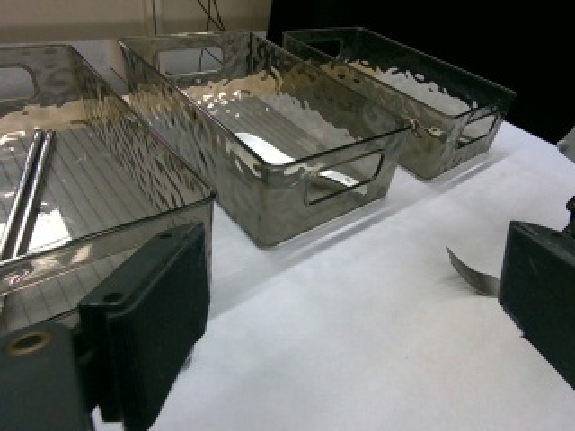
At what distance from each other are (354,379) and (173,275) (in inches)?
7.05

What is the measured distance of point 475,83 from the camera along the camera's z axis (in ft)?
1.530

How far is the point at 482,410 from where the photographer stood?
0.218 meters

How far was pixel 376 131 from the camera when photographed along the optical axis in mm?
361

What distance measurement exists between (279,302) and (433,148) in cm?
22.9

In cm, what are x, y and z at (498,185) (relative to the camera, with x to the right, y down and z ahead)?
(23.9, -3.4, 41.9)

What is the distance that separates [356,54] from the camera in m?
0.596

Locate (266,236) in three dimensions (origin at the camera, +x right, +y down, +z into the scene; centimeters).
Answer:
(-1.5, 1.5, 29.3)

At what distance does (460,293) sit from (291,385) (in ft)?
0.496

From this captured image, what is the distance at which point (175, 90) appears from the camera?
0.328 metres

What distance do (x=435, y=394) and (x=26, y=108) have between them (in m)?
0.417

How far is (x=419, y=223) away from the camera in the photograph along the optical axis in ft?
1.143

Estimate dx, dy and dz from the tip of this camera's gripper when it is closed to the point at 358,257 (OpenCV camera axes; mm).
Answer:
(36, 27, 194)

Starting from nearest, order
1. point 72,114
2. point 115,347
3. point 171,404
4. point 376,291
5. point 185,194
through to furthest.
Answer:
point 115,347 → point 171,404 → point 185,194 → point 376,291 → point 72,114

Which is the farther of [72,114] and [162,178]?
[72,114]

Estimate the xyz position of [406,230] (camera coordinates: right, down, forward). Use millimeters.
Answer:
(107, 14, 338)

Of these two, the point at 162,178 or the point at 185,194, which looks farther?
the point at 162,178

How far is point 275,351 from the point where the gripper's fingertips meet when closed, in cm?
14.8

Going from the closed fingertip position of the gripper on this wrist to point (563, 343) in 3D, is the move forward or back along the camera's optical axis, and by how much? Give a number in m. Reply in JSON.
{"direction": "back", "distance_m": 0.040}

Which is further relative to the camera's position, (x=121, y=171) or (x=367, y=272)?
(x=121, y=171)

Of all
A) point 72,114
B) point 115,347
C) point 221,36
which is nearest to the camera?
point 115,347

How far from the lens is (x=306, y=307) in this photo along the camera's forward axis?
263 millimetres

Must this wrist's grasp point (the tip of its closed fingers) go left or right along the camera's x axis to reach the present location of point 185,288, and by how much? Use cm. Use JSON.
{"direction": "left", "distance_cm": 4.3}

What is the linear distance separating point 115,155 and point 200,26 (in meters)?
0.683

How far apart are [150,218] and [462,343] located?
0.211m

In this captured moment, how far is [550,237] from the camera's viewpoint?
0.078 metres

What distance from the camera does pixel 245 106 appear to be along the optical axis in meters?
0.483
